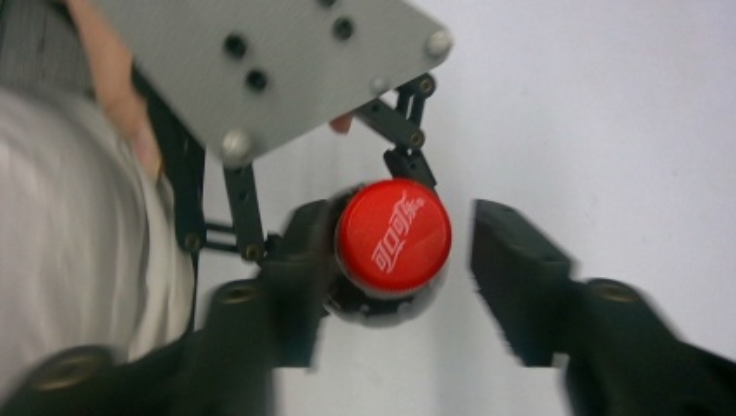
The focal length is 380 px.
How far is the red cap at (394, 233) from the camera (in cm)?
10.8
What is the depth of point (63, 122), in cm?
30.3
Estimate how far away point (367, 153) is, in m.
0.30
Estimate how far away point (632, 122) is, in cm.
31.3
